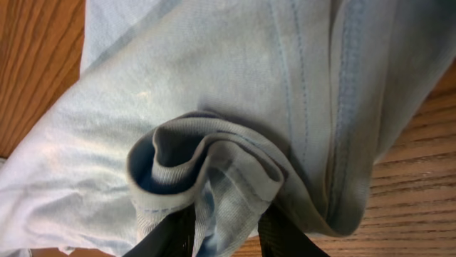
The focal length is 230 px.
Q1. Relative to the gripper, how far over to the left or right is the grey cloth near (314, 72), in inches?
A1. Probably 1.3 inches right.

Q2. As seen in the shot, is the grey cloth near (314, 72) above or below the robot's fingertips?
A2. In the shot, the grey cloth near (314, 72) is above the robot's fingertips.

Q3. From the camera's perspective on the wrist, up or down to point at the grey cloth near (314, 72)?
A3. Camera frame says up.

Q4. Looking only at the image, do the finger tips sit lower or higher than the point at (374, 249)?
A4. The finger tips are higher in the image.

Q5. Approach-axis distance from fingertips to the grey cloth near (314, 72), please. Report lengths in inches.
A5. Something like 0.5 inches.

